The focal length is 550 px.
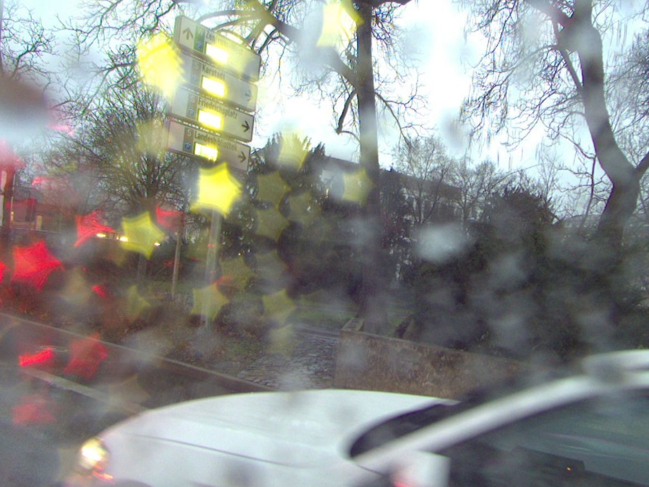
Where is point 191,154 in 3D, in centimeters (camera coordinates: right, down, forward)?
(-230, -148, 991)

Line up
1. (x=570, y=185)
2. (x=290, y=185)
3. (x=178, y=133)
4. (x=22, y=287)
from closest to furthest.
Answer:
(x=178, y=133) → (x=570, y=185) → (x=22, y=287) → (x=290, y=185)

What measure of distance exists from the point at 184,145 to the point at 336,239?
83.6 ft

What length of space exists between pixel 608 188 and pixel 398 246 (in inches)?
1195

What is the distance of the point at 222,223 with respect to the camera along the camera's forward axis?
31.7m

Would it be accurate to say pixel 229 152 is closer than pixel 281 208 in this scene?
Yes

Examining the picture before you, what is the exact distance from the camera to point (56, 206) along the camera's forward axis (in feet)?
50.2

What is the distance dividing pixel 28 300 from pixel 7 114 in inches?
212

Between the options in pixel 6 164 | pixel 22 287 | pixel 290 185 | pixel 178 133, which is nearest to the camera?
pixel 178 133

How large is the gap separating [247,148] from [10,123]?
7626 mm

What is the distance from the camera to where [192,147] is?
9.90 m

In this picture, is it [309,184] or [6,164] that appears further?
[309,184]

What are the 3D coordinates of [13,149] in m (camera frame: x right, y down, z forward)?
(-7.93, -2.28, 14.83)

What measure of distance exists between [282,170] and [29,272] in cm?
1975

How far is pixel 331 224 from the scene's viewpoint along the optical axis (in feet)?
107

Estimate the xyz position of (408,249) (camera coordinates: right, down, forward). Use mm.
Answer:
(6015, 430, 39255)

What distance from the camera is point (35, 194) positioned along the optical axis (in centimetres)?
1507

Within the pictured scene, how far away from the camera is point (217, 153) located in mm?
10208

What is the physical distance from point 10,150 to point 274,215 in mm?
15914

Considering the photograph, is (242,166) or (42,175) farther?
(42,175)

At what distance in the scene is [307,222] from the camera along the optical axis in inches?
1393

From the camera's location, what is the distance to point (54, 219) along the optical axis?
15283mm

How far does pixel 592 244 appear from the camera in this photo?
7.89 metres
